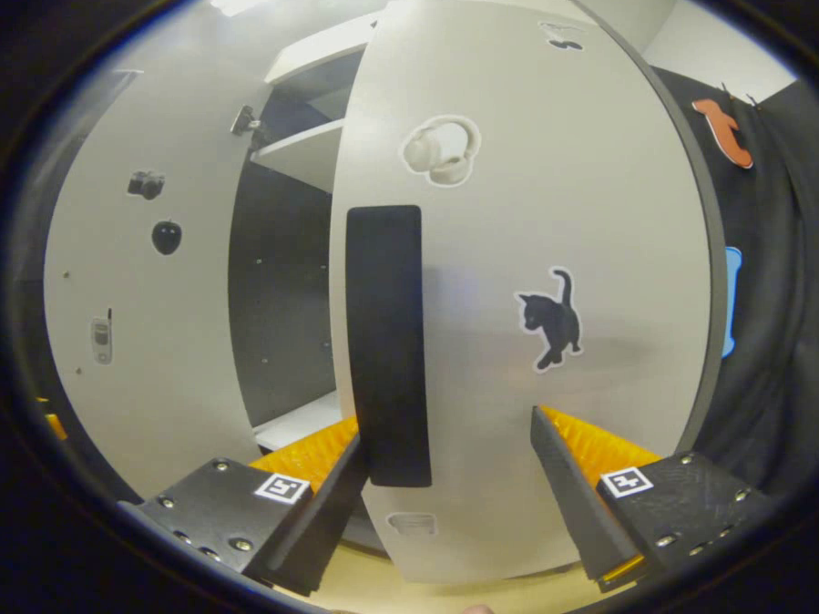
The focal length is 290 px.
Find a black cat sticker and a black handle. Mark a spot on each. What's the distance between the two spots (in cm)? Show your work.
Black cat sticker: at (548, 316), depth ≈ 14.9 cm
Black handle: at (383, 228), depth ≈ 11.2 cm
Gap across the image ≈ 9.1 cm
Depth gap = 14.9 - 11.2 = 3.7 cm
Distance = √(gap across the image² + depth gap²) = √(9.1² + 3.7²) = 9.8 cm
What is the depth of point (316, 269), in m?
0.468
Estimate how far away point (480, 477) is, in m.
0.147
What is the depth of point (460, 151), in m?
0.154
